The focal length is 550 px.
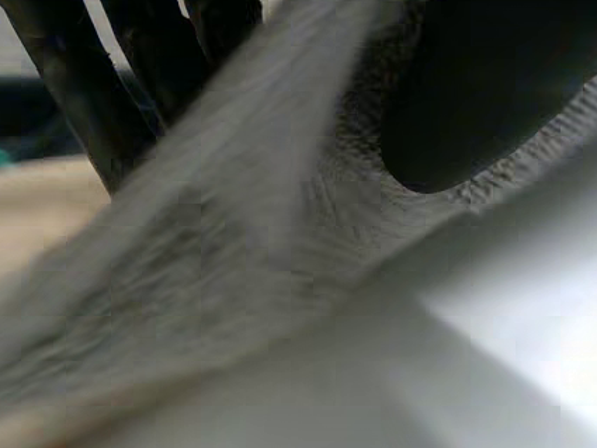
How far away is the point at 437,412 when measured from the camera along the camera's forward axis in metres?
0.14

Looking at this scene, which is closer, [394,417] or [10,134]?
[394,417]

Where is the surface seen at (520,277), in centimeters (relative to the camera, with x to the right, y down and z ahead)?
(6.5, 1.6, 16.3)

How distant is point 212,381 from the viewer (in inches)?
6.43

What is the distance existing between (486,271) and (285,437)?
0.08 meters

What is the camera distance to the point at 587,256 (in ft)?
0.53

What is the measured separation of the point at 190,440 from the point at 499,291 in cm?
9.7

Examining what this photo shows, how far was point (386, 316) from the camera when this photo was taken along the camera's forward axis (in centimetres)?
16.5

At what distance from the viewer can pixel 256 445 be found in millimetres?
145

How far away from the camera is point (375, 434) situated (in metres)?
0.14

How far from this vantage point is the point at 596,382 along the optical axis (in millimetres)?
130

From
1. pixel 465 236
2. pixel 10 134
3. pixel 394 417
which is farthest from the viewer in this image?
pixel 10 134

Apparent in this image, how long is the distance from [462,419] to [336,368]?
0.122ft

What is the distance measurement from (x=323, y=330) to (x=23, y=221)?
0.10 metres

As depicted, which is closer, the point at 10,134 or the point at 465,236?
the point at 465,236

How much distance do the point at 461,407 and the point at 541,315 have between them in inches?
1.42

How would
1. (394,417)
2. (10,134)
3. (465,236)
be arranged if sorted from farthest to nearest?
(10,134), (465,236), (394,417)

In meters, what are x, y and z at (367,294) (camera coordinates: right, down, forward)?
(0.021, 0.022, 0.173)

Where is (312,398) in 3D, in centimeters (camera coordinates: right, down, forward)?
(0.4, 4.7, 15.1)

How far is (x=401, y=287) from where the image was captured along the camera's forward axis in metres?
0.17

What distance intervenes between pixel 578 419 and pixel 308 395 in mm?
66

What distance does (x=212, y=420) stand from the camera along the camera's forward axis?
154 mm
